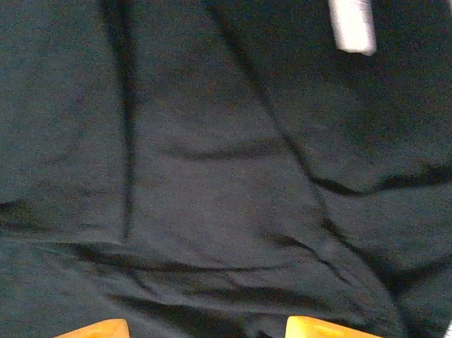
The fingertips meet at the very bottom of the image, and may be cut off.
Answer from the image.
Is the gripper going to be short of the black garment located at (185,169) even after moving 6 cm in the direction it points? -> yes
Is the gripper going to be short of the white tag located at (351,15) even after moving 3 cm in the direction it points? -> yes
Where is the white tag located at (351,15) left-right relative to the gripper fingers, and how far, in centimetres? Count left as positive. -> -5.9
